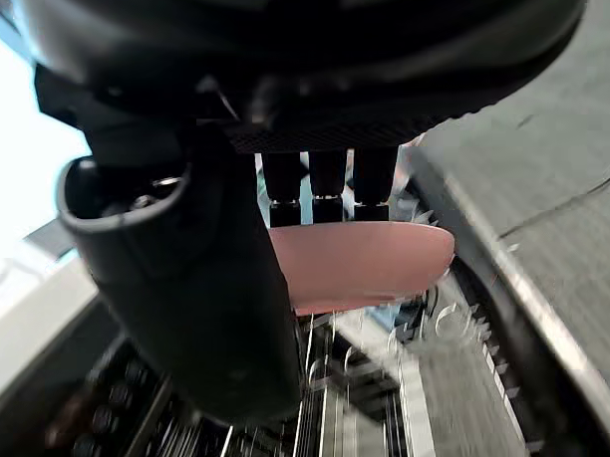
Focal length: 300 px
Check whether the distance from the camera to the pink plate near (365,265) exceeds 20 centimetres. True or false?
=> False
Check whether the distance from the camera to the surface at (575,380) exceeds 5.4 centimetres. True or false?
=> True
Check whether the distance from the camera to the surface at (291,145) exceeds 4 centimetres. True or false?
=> True
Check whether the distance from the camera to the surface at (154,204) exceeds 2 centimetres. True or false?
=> True
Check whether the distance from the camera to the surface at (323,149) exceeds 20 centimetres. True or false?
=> False
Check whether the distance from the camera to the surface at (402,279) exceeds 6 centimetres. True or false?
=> True
